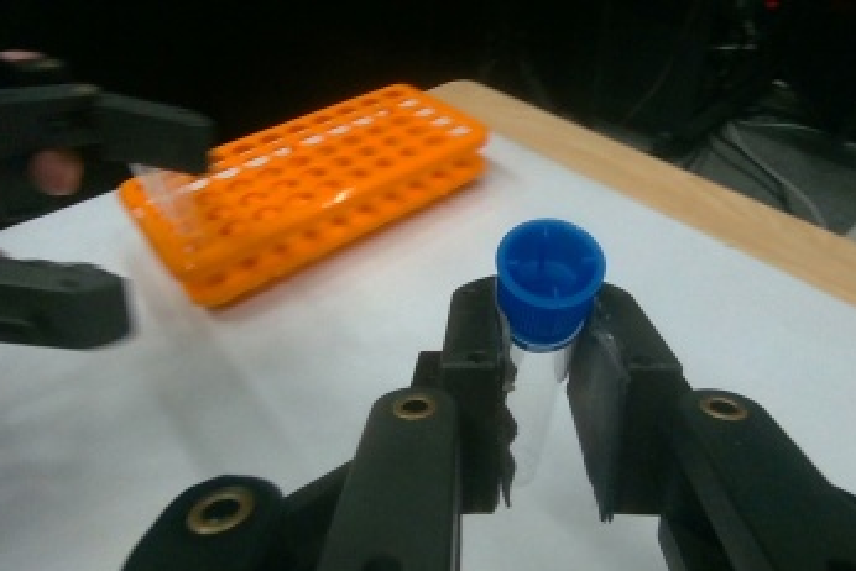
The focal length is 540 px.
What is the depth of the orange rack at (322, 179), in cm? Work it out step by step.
Real span: about 23.9 cm
Edges: (156, 249), (483, 127)
Span in pixels = sqrt((483 - 156)^2 + (249 - 127)^2) = 349 px
Depth = focal length * real span / span in pixels = 540 * 23.9 / 349 = 37.0 cm
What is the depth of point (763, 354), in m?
0.307
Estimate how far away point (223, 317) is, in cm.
33.9
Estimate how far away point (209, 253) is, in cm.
31.2
